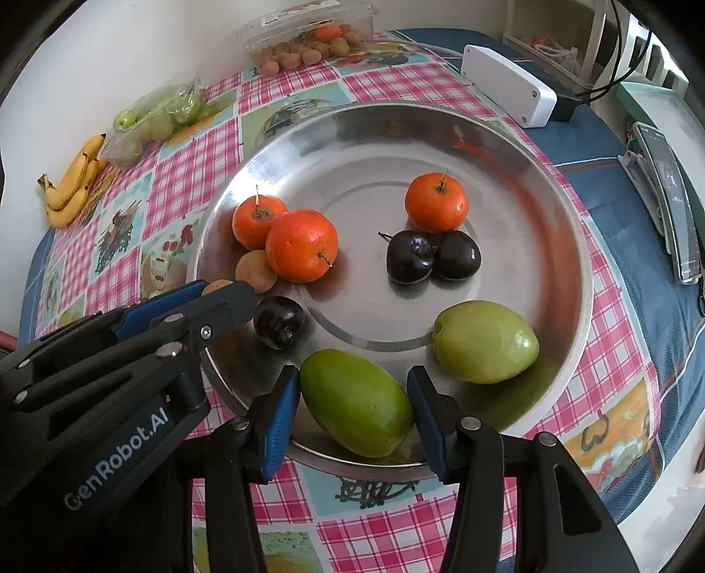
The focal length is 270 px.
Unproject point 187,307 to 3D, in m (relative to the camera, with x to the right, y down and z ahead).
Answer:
(-0.060, 0.002, 0.086)

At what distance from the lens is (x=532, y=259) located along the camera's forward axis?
0.135m

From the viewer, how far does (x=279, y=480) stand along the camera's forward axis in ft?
0.420

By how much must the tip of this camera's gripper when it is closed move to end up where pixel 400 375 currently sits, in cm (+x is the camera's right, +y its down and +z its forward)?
(2.5, 0.2, 0.8)

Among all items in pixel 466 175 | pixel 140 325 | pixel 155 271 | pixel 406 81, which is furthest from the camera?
pixel 406 81

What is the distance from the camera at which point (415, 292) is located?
0.489 feet

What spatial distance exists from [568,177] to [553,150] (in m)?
0.033

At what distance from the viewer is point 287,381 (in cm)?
10.2

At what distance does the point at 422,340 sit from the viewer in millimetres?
141

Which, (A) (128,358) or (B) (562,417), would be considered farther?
(B) (562,417)

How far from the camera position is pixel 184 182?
0.709 ft

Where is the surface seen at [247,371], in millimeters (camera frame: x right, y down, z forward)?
(-55, 36, 132)

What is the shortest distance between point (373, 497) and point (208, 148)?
335 mm

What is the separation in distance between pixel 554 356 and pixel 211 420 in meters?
0.198

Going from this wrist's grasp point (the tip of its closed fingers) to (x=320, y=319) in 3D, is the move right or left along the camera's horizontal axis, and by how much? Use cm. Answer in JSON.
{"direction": "left", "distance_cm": 1.9}

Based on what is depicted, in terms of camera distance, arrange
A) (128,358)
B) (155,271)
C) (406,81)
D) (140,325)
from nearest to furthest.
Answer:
(128,358) → (140,325) → (155,271) → (406,81)

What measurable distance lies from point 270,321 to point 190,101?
33.1 centimetres

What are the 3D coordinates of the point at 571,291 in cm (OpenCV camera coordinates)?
(11.6, -0.6, 10.7)

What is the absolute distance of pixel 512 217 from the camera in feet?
0.478

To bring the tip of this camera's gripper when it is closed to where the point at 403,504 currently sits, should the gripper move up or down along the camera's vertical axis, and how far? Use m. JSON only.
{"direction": "down", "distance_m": 0.071}

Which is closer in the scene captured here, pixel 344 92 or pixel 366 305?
pixel 366 305

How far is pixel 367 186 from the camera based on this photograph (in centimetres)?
17.5

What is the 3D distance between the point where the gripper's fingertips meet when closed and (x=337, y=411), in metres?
0.034

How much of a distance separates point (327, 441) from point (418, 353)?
65 mm

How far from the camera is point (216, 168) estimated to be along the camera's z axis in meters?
0.212

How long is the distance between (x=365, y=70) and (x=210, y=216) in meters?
0.247

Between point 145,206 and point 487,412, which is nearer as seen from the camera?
point 487,412
